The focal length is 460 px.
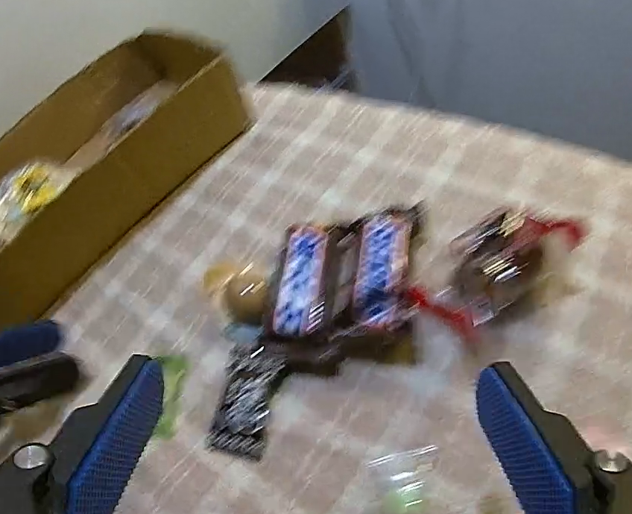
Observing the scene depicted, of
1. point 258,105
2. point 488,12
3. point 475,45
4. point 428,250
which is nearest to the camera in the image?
point 428,250

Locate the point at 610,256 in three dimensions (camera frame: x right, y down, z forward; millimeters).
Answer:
(148, 1, 198)

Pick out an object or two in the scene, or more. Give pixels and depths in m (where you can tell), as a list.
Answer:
- small clear bag (399, 490)
- candy bars (335, 270): 0.217 m

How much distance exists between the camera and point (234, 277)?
0.774 ft

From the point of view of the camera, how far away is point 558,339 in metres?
0.184

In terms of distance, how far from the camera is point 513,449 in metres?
0.090

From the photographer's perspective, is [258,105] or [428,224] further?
[258,105]

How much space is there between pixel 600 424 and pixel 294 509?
0.133m

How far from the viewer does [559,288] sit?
0.198 meters

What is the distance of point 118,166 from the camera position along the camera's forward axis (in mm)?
267

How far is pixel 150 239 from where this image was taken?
290mm

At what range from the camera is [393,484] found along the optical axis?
169mm

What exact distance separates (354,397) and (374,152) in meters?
0.156

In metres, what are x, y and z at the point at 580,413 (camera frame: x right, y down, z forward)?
(0.110, 0.066, 0.161)

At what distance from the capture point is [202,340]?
0.234 meters

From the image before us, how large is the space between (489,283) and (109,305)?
0.715 feet

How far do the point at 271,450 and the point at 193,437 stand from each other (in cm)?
4.0

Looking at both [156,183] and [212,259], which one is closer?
[212,259]
